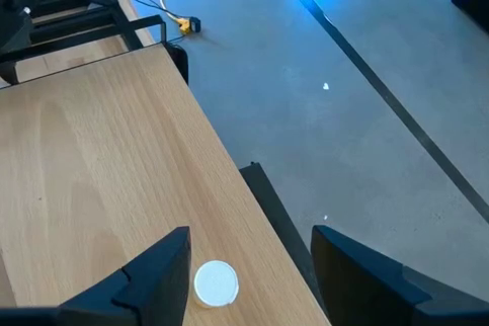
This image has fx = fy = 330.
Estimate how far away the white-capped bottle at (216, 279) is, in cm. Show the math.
Actual span ≈ 2.6 cm
Opposite edges: (216, 260), (216, 307)
Span in the image = 307 - 260 = 47 px
Distance from the camera = focal length * actual span / span in the image = 330 * 2.6 / 47 = 18.3 cm
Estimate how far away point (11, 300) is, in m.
0.36
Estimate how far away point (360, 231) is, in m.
1.39
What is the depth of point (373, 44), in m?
1.89
